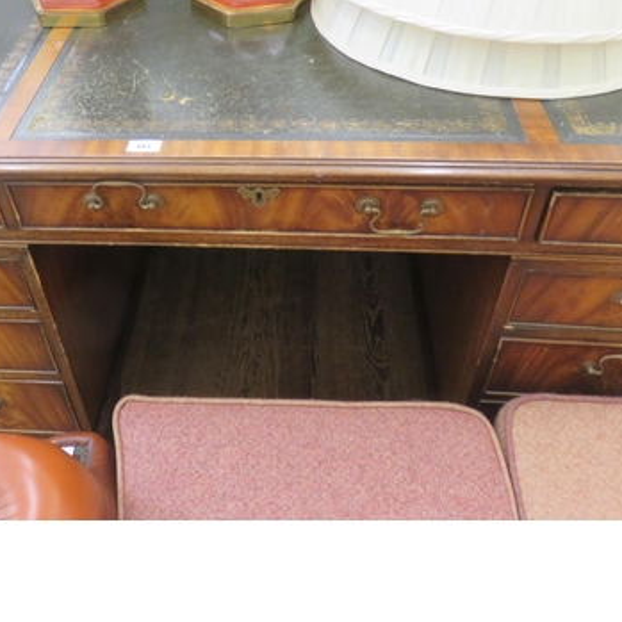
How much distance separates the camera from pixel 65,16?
Roughly 1.215 m
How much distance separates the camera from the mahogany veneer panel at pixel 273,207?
Roughly 1.029 m
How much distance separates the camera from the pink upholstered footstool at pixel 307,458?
Roughly 1.060 m
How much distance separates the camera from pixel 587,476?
Roughly 1.038 m
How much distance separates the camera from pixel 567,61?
Roughly 1.013 m
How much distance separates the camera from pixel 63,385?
Roughly 1.299 m
